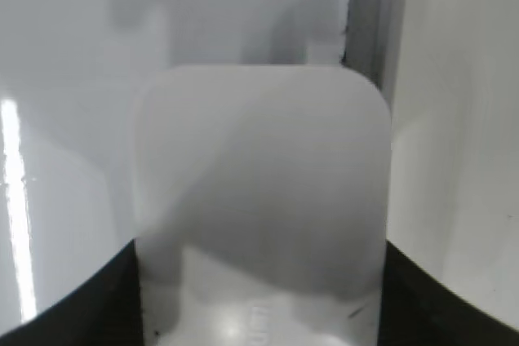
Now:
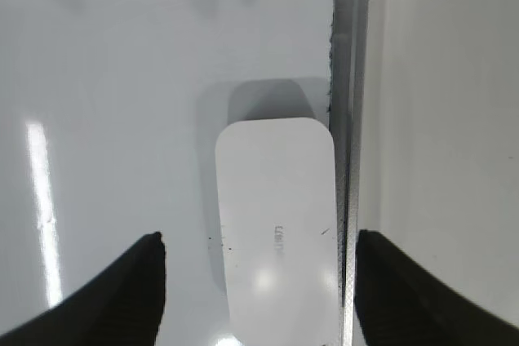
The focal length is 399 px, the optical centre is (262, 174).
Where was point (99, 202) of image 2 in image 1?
out of view
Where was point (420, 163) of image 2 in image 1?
[481, 157]
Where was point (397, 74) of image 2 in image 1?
[458, 13]
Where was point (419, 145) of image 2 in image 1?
[482, 129]
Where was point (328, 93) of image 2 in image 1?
[348, 38]
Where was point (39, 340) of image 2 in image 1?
on the gripper
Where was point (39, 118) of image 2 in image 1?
out of view
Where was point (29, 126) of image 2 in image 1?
out of view
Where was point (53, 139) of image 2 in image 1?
out of view
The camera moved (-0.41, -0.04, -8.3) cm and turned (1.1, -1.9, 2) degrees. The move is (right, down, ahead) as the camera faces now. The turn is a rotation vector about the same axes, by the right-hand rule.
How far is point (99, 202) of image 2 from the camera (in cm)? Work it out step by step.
Match in image 1: out of view, so can't triangulate
Depth ≈ 24.3 cm
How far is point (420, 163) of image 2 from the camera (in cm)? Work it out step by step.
Match in image 1: (481, 157)
Lens distortion: small
Without the rotation = (481, 157) rotated by (-1.1, 1.9, -2) degrees = (498, 156)
Disparity in x = 498 − 420 = 78 px
Pixels from centre = 498 − 262 = 236 px
Depth = (focal length × move right − pixels from centre × move ahead) ÷ disparity = (399 × (-0.41) − 236 × (-8.3)) ÷ 78 = (-163.59 − (-1958.8)) ÷ 78 = 1795.21 ÷ 78 = 23.0 cm
